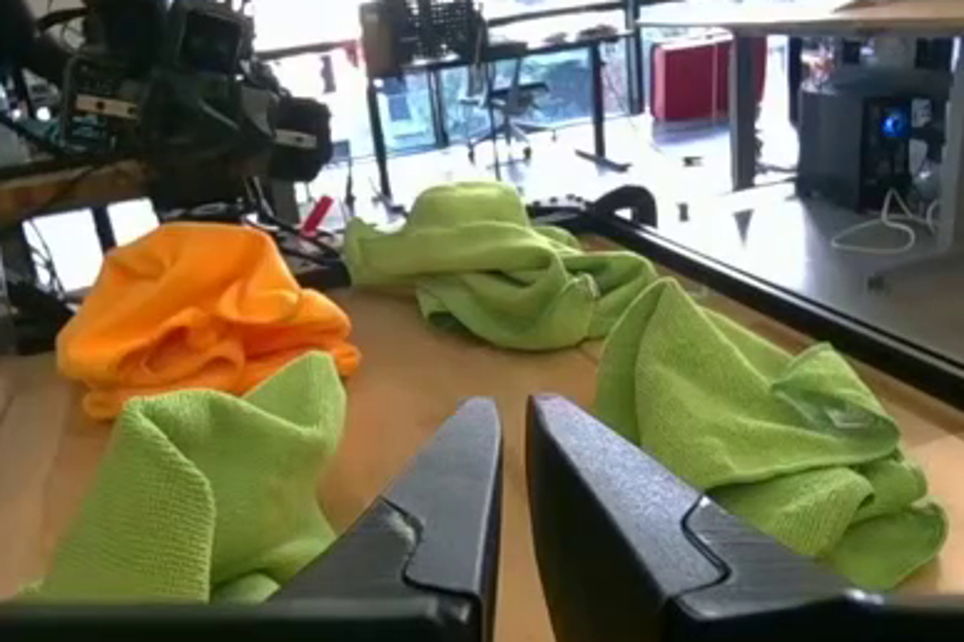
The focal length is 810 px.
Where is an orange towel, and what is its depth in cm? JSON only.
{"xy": [198, 317], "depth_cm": 53.9}
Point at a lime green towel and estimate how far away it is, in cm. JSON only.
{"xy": [198, 528], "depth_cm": 24.3}
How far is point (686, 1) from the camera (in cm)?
394.9
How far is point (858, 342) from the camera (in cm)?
49.8
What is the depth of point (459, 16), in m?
3.755
